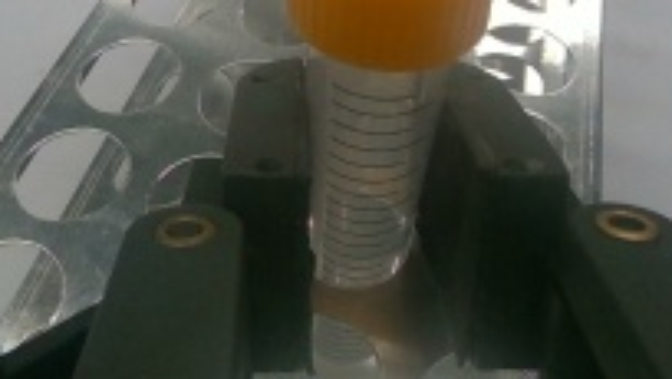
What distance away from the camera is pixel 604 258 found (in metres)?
0.069

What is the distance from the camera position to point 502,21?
0.141 metres

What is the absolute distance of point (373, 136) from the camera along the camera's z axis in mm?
79

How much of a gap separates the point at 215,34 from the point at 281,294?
75mm

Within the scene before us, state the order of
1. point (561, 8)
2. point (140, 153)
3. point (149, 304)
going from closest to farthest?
point (149, 304), point (140, 153), point (561, 8)

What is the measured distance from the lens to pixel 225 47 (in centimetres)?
13.7

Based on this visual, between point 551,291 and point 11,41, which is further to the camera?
point 11,41

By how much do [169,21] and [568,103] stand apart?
0.089 meters

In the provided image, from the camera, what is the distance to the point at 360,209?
90 mm

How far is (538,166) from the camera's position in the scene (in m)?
0.077

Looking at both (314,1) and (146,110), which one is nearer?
(314,1)

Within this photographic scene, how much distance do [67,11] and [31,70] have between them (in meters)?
0.030

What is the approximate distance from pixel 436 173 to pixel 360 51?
0.093 ft

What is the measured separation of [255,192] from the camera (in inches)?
2.97

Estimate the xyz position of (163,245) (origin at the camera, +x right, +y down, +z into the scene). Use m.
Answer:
(-0.017, 0.005, 0.071)

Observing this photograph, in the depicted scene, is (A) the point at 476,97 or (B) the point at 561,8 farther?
(B) the point at 561,8

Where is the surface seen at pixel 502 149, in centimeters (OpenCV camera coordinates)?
(1.8, -0.4, 7.9)

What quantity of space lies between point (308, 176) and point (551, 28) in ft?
0.281

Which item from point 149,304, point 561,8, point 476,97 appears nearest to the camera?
point 149,304

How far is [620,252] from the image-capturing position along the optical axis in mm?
70

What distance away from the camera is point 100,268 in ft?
0.351

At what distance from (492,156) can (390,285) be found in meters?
0.028

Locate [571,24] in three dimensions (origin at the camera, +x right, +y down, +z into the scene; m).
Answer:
(0.047, -0.033, 0.143)
